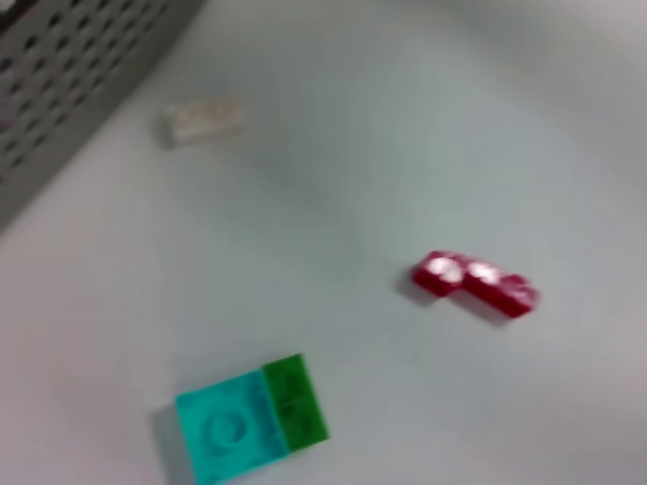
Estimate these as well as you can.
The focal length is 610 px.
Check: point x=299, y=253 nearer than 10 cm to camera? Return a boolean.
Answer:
False
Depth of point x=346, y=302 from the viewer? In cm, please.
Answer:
24.7 cm
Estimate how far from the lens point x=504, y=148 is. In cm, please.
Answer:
29.2 cm
